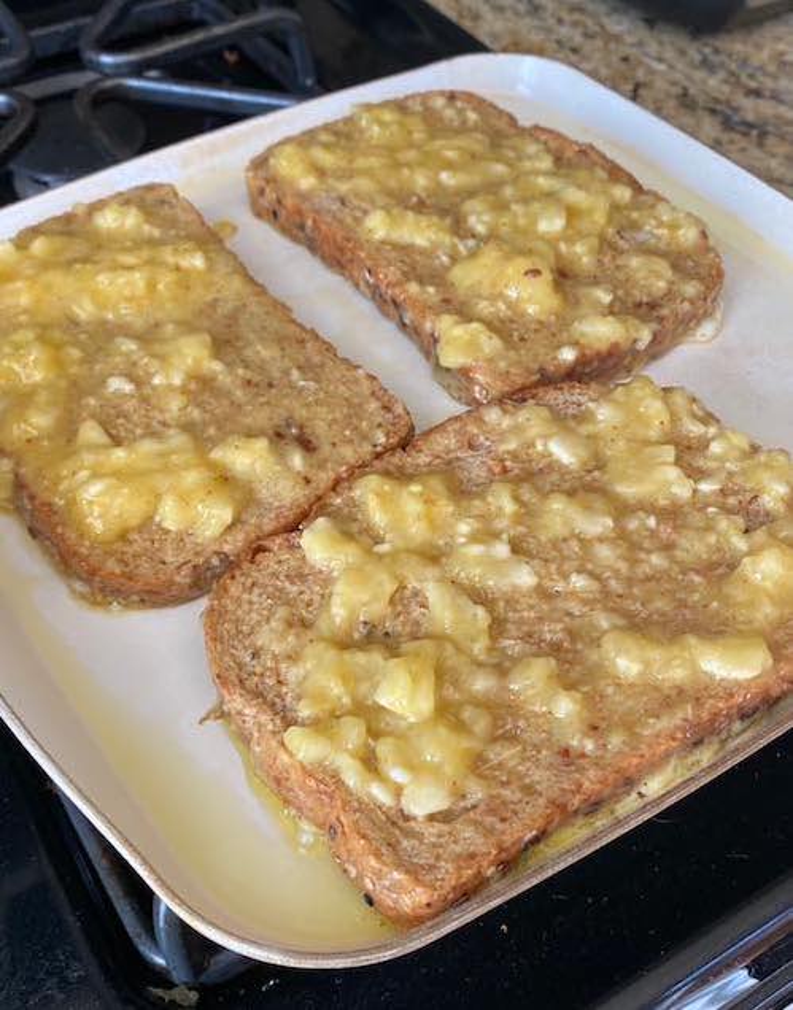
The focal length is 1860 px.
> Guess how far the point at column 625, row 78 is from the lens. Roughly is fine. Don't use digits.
sixty centimetres
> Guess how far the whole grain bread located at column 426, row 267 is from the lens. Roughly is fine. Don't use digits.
forty-seven centimetres
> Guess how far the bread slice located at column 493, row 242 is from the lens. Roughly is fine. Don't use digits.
forty-seven centimetres
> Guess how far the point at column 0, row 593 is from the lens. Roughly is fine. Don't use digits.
forty-one centimetres
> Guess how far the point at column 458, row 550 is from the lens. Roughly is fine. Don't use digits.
forty centimetres
